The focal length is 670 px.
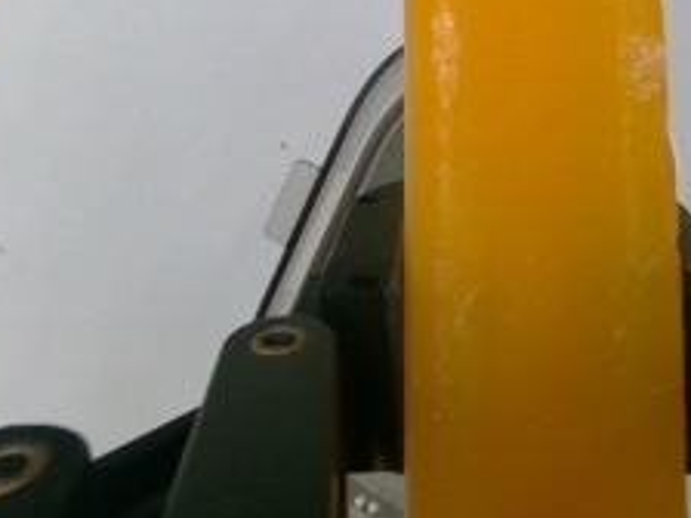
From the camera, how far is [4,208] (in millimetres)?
253

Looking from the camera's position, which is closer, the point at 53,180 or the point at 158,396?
the point at 158,396

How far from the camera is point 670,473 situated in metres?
0.063

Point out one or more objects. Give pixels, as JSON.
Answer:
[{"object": "orange block", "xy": [538, 269]}]

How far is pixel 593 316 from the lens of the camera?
2.54 inches

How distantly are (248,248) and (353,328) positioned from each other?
15.5 cm

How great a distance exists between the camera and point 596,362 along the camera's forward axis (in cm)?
6.4

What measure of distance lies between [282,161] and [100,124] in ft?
0.223

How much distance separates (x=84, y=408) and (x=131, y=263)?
4.8 cm

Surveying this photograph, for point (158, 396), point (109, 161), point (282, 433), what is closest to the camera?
point (282, 433)

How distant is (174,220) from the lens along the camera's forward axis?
0.238 metres

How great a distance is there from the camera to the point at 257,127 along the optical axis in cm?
23.9

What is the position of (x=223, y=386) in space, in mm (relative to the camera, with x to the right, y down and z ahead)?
(-12, 13, 69)

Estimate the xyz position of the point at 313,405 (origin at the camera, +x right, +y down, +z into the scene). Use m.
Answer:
(-0.003, 0.014, 0.066)

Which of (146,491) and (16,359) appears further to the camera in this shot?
(16,359)

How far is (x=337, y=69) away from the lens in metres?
0.237

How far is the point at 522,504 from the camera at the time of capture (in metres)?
0.065
